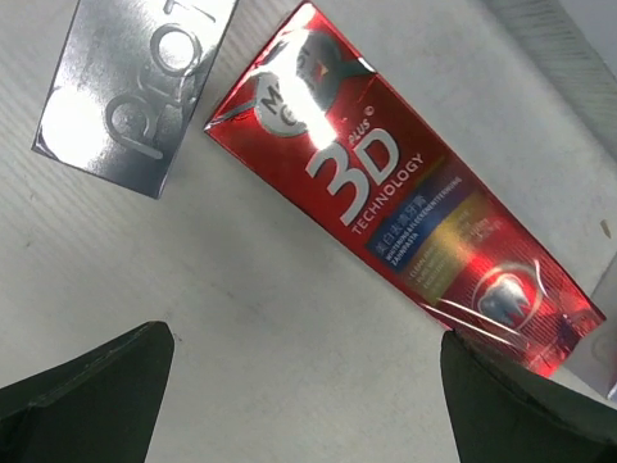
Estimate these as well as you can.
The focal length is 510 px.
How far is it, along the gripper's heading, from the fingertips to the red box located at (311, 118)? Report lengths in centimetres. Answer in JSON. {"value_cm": 7.4}
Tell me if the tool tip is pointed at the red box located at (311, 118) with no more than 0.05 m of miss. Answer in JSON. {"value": true}
